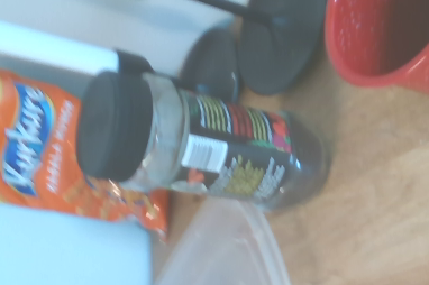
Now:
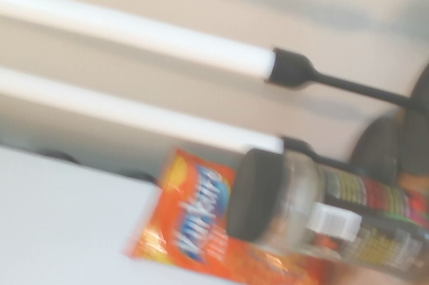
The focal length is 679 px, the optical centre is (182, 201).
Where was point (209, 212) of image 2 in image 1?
[34, 137]
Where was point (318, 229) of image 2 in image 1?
[185, 161]
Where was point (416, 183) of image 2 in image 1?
[262, 102]
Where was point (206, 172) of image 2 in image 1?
[24, 90]
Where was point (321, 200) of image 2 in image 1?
[188, 129]
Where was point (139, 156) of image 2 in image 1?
out of view
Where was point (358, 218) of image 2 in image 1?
[224, 146]
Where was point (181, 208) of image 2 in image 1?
[4, 134]
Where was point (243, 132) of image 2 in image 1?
[74, 46]
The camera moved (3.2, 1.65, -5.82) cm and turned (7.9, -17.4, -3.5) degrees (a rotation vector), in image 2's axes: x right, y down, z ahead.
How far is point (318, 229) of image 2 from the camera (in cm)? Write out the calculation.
In image 1: (185, 161)
Lens distortion: small
With the camera's turn undone = (185, 161) rotated by (-7.9, 17.4, 3.5) degrees = (398, 263)
Shift in x = 398 - 318 = 80 px
Pixels from centre = 398 - 182 = 216 px
Depth = (focal length * move right - pixels from centre * move ahead) / shift = (679 * 3.2 - 216 * (-5.82)) / 80 = (2172.8 - (-1257.12)) / 80 = 3429.92 / 80 = 42.9 cm
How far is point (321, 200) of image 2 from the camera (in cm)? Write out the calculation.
In image 1: (188, 129)
Lens distortion: small
With the camera's turn undone = (188, 129) rotated by (-7.9, 17.4, 3.5) degrees = (403, 229)
Shift in x = 403 - 321 = 82 px
Pixels from centre = 403 - 182 = 221 px
Depth = (focal length * move right - pixels from centre * move ahead) / shift = (679 * 3.2 - 221 * (-5.82)) / 82 = (2172.8 - (-1286.22)) / 82 = 3459.02 / 82 = 42.2 cm
